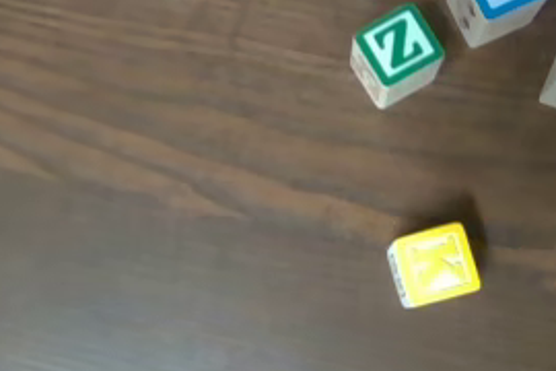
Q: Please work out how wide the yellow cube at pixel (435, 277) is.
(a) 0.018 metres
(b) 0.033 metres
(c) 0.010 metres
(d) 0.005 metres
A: (b) 0.033 metres
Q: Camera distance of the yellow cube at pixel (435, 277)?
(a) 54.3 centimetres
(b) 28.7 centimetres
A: (b) 28.7 centimetres
